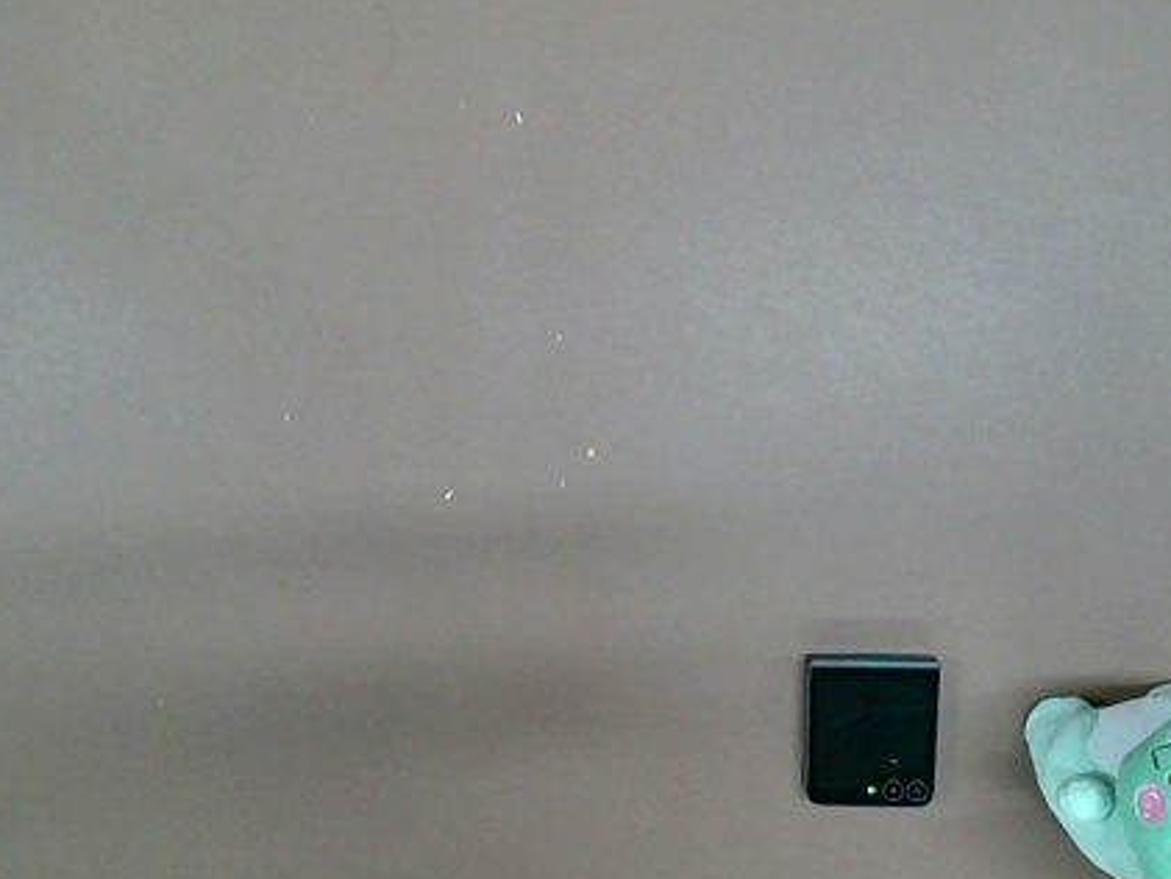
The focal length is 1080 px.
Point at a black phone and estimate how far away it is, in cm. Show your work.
Position in the image: (866, 705)
Edges: (871, 655), (871, 805)
Size in pixels = 805 − 655 = 150 px
True size ≈ 8.5 cm
Distance = focal length × true size / size in pixels = 1080 × 8.5 / 150 = 61.2 cm
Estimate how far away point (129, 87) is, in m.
0.57
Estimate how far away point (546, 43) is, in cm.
55.7
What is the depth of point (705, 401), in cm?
57.9
